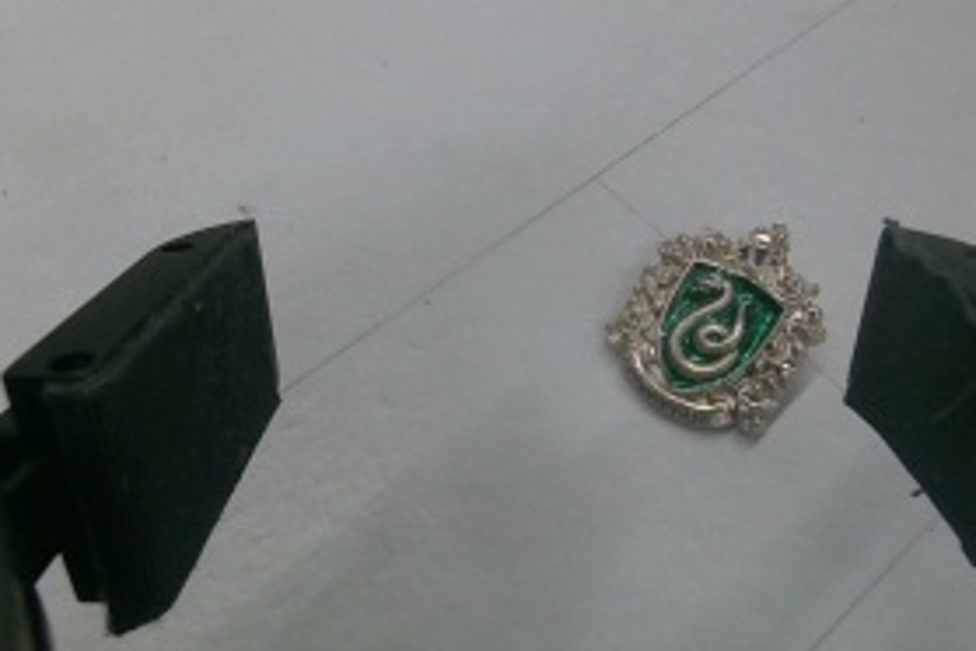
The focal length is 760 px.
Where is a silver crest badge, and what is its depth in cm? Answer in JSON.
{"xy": [718, 327], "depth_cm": 13.6}
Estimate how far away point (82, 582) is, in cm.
7.3
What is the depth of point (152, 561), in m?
0.07
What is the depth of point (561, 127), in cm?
17.6
